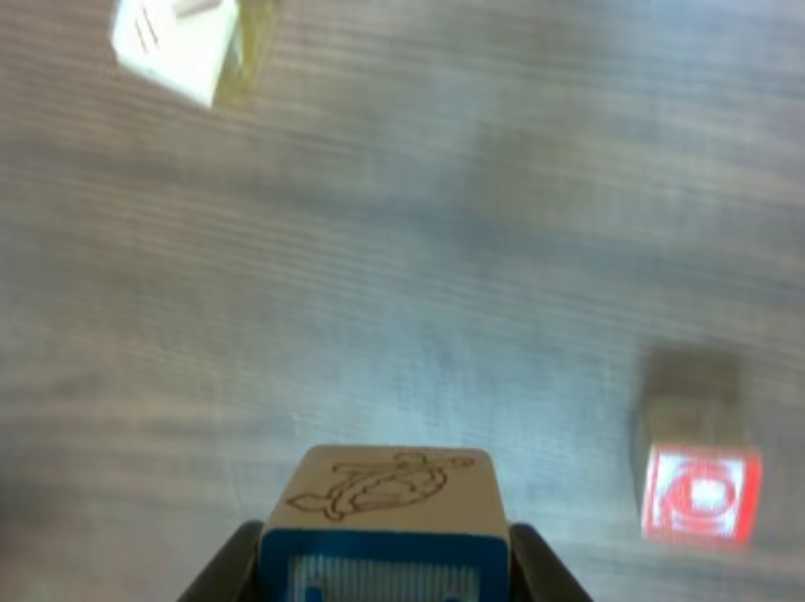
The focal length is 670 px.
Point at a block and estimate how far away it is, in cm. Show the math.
Location: (386, 555)
Edges: (259, 568), (509, 568)
Size in the image = 509 − 259 = 250 px
Physical size ≈ 3.0 cm
Depth = focal length × physical size / size in the image = 670 × 3.0 / 250 = 8.0 cm
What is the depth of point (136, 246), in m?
0.24
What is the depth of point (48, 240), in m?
0.24
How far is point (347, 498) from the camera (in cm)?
8.9
